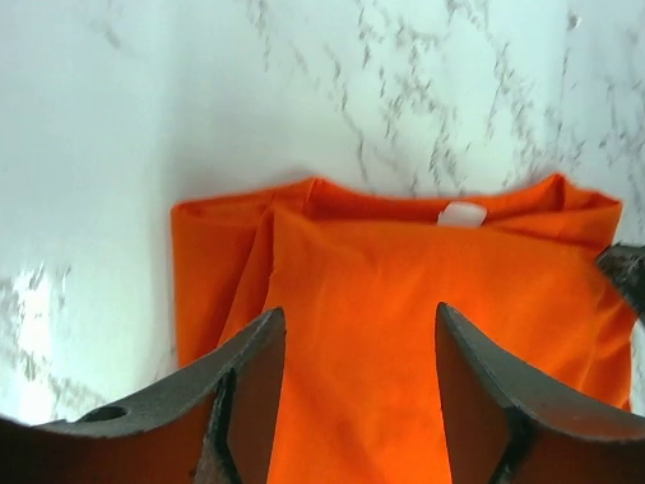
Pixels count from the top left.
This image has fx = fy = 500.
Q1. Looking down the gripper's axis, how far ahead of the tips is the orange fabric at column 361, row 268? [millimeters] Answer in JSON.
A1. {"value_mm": 39}

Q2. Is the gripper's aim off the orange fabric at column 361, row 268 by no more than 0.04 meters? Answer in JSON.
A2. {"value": true}

